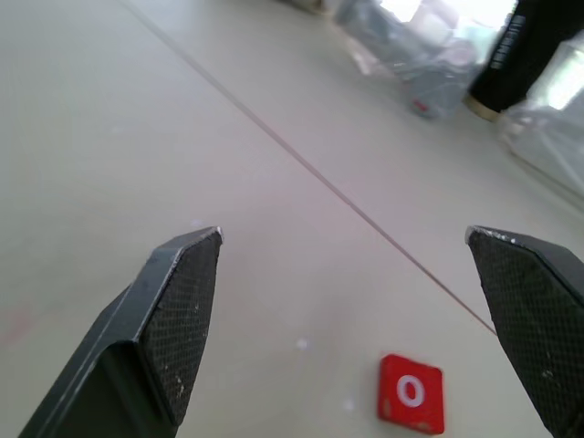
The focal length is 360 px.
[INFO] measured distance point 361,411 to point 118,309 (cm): 14.5
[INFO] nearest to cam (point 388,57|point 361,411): point 361,411
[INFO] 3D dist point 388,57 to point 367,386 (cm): 37.5
